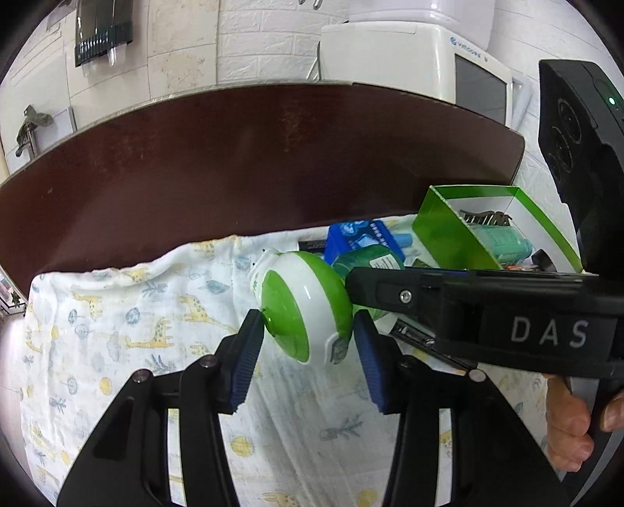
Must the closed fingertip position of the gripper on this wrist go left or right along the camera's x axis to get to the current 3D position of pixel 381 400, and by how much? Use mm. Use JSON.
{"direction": "right", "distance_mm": 22}

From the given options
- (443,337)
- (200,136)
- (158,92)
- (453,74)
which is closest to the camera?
(443,337)

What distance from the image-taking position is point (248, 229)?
0.223m

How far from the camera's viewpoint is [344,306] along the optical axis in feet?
0.358

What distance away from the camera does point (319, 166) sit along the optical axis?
19.9cm

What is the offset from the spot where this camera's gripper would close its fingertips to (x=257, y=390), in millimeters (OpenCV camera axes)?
(-42, 66, 28)

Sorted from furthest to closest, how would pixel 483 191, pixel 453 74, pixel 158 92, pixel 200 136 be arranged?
pixel 158 92 → pixel 483 191 → pixel 453 74 → pixel 200 136

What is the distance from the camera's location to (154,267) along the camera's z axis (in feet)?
0.638

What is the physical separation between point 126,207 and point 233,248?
0.112 meters

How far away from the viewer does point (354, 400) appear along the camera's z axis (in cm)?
15.8

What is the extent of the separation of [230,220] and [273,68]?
55.4 centimetres

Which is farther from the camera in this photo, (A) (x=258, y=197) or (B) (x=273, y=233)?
(B) (x=273, y=233)

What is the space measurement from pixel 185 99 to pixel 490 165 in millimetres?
371

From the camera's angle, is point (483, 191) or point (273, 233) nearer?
point (273, 233)

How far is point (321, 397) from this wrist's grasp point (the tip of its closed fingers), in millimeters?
77

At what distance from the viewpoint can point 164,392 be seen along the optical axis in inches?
2.49

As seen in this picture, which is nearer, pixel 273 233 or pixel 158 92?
pixel 273 233

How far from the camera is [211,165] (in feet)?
0.544

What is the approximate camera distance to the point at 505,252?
210mm

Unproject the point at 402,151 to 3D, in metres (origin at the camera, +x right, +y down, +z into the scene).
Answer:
(0.087, -0.105, 0.209)

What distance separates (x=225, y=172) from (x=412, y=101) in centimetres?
17.6

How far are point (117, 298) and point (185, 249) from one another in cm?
10.1

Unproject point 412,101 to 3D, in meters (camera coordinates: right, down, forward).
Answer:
(0.089, -0.141, 0.170)

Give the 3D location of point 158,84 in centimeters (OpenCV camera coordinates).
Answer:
(-40.1, -44.5, 39.7)

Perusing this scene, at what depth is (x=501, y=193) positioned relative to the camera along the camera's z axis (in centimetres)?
30.2

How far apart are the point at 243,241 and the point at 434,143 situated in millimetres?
222

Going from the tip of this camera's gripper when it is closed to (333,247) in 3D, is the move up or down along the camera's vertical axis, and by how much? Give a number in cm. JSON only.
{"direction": "up", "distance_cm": 4.3}
